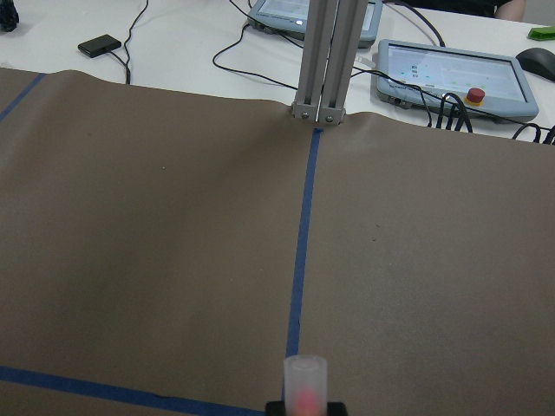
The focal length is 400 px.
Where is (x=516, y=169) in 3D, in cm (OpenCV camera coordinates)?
(30.3, -5.1, 50.9)

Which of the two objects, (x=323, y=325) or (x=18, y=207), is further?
(x=18, y=207)

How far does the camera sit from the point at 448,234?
43.3 centimetres

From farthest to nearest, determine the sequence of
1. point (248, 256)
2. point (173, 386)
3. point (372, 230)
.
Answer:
point (372, 230), point (248, 256), point (173, 386)

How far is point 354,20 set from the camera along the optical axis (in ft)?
1.440

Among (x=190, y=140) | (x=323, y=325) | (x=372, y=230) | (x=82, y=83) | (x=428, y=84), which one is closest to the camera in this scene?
(x=323, y=325)

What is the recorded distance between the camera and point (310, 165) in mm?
488

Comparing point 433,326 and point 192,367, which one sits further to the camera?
point 433,326

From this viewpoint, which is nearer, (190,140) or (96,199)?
(96,199)

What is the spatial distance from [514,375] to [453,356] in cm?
5.1

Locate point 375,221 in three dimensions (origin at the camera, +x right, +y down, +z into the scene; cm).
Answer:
(10.6, 1.3, 43.8)

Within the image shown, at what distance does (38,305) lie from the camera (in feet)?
1.146

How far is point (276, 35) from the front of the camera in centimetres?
92.8

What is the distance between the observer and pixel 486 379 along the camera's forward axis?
333mm

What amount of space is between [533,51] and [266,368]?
37.38 inches

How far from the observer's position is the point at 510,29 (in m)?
1.037

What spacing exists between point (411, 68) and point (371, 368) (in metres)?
0.666

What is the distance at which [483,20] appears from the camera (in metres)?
1.062

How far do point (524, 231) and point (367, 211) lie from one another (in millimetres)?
174

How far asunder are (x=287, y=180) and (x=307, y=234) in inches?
3.14

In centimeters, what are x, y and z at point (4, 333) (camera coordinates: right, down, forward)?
(-22.6, 10.2, 33.1)

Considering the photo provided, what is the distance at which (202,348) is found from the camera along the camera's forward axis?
334 mm

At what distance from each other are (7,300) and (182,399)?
0.596 ft
